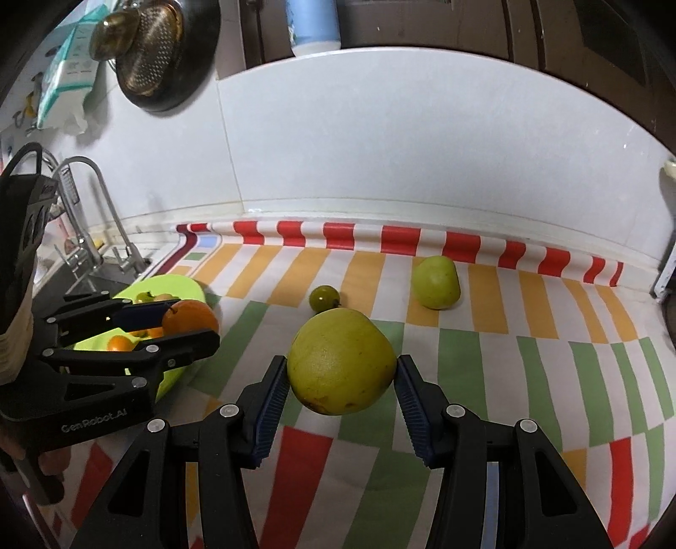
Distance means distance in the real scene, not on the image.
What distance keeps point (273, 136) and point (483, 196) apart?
26.0cm

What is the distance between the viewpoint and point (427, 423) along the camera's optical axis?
0.070 metres

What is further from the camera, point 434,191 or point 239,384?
point 434,191

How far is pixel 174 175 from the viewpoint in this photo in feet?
1.109

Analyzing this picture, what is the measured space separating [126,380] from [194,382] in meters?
0.129

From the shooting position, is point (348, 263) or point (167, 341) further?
point (348, 263)

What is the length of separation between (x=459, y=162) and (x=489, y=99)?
8.4cm

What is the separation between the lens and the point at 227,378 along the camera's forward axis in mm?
198

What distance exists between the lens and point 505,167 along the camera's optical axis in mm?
224

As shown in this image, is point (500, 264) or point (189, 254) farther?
point (189, 254)

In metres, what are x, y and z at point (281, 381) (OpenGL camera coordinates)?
(-0.025, -0.038, -0.104)

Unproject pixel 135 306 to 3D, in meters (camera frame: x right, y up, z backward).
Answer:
(-0.136, -0.010, -0.132)

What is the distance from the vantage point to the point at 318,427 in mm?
165

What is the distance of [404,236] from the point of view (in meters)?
0.290

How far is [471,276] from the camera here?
27.0 centimetres

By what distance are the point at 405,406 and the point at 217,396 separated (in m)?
0.161

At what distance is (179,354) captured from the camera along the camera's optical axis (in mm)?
116

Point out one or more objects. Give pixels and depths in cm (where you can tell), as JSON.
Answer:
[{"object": "green apple", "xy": [436, 282], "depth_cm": 21.7}, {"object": "striped cloth", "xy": [507, 363], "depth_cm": 18.4}, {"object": "small green tomato", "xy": [323, 297], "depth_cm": 23.6}, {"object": "tap", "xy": [132, 254], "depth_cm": 35.3}, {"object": "large yellow-green fruit", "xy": [342, 367], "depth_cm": 9.9}, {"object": "dark pan", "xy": [156, 55]}]
